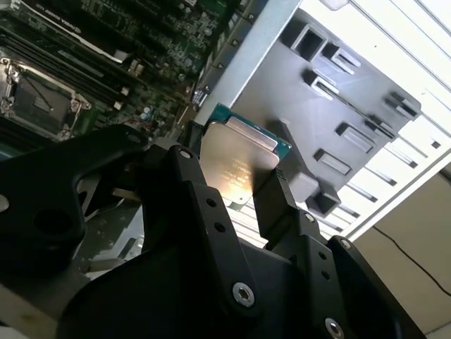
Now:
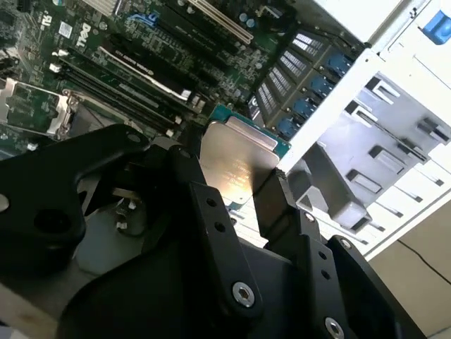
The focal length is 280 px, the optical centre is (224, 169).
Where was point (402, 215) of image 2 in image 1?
[376, 199]
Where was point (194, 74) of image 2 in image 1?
[140, 41]
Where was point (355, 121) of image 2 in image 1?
[318, 96]
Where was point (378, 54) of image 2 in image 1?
out of view
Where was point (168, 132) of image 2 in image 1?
[116, 104]
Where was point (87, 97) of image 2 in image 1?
[29, 67]
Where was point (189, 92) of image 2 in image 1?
[125, 55]
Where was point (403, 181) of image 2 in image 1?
[374, 162]
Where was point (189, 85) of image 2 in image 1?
[136, 54]
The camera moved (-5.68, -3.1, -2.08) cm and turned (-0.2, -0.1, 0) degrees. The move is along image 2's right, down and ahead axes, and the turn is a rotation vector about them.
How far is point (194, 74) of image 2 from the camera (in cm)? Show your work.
Same point in image 1: (140, 41)
Lens distortion: small
With the camera's turn undone = (140, 41) rotated by (0.2, 0.1, 0) degrees = (140, 40)
Parallax in x = 140 - 194 = -54 px
Pixels from centre = 140 - 224 = -84 px
Depth = (focal length × move right - pixels from centre × move ahead) / parallax = (280 × (-5.68) - (-84) × (-2.08)) / (-54) = (-1590.4 - 174.72) / (-54) = -1765.12 / (-54) = 32.7 cm
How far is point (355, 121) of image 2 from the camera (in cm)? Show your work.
Same point in image 1: (318, 96)
Lens distortion: small
With the camera's turn undone = (318, 96) rotated by (0.2, 0.1, 0) degrees = (319, 95)
Parallax in x = 319 - 355 = -36 px
Pixels from centre = 319 - 224 = 95 px
Depth = (focal length × move right - pixels from centre × move ahead) / parallax = (280 × (-5.68) - 95 × (-2.08)) / (-36) = (-1590.4 - (-197.6)) / (-36) = -1392.8 / (-36) = 38.7 cm
